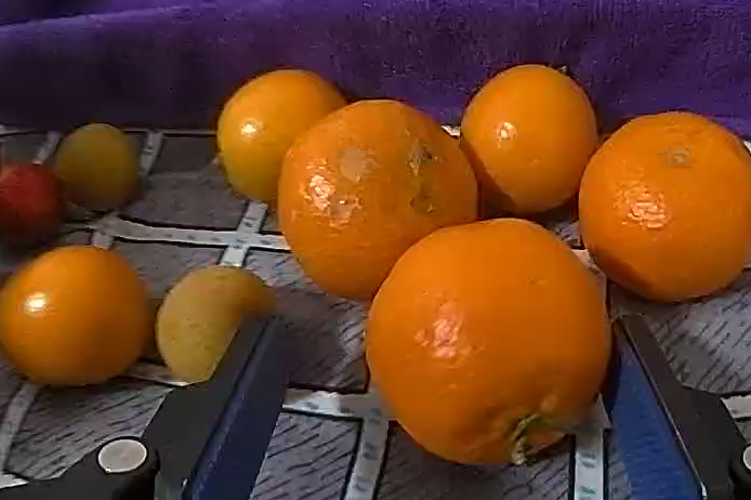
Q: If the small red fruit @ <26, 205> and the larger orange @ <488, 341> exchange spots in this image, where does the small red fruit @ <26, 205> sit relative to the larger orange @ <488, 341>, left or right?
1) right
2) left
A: 1) right
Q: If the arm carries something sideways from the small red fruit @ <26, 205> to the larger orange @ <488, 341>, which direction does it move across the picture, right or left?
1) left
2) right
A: 2) right
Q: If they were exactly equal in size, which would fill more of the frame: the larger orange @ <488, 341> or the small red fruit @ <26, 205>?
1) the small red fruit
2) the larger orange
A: 2) the larger orange
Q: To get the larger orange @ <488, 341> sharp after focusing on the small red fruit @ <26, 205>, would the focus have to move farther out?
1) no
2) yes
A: 1) no
